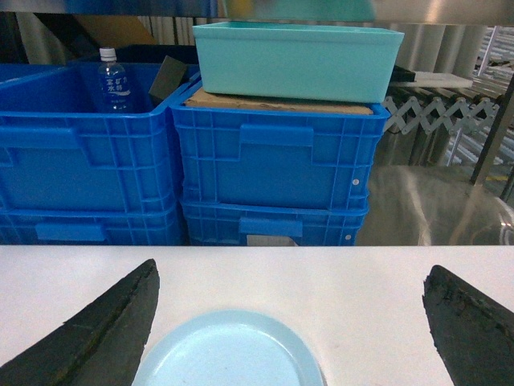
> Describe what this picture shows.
Two dark gripper fingers reach over a white surface with a pale round plate-like item on it, with blue plastic bins, a bottle and a teal container behind.
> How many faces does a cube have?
A cube has six faces.
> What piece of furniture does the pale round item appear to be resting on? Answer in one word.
Table
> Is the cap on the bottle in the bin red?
No, the cap is white.
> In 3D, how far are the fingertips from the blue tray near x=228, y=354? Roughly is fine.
The fingertips are 297mm from the blue tray near x=228, y=354.
